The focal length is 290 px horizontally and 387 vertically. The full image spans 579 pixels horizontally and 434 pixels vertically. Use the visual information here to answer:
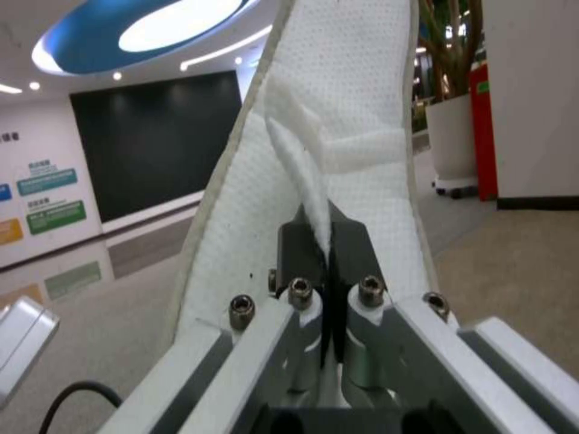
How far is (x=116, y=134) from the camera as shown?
210.25 inches

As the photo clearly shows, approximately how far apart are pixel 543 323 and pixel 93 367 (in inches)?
59.20

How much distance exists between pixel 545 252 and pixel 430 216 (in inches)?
28.19

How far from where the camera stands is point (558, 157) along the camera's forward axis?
1253 mm

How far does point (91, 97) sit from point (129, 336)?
5.277 metres

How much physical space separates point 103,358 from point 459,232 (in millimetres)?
1646

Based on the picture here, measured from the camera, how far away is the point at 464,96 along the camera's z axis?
1722 mm

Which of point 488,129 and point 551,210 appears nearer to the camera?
point 551,210

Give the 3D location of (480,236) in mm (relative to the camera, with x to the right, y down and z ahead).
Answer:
(840, 76, 1278)

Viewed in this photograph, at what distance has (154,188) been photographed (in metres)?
5.331

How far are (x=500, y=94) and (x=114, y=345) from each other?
2.008m

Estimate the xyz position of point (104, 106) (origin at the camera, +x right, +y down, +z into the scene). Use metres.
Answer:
(-3.412, -1.481, 5.330)

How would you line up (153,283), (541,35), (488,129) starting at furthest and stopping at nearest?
(153,283) > (488,129) > (541,35)

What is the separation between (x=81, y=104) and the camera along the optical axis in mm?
5223

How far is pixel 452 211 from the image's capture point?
5.503ft

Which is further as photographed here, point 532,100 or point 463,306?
point 532,100

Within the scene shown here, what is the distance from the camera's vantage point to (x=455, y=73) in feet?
6.088

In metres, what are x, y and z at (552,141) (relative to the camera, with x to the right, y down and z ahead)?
(1.144, -0.236, 1.262)

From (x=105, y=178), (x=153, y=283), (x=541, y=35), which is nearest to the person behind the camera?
(x=541, y=35)

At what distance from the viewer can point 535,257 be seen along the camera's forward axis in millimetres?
1009

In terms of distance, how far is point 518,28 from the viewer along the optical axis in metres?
1.277

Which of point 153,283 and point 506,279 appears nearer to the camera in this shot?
point 506,279

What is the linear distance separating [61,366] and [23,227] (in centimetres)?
488.1
